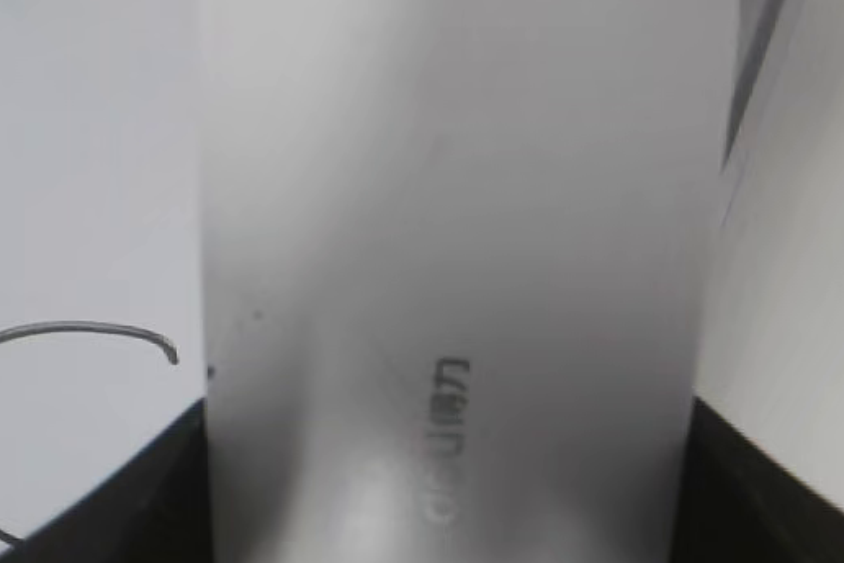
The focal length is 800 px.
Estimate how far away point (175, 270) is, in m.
0.21
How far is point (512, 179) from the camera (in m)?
0.10
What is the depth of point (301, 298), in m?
0.10
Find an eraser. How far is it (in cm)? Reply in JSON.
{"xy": [460, 241], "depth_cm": 10.0}
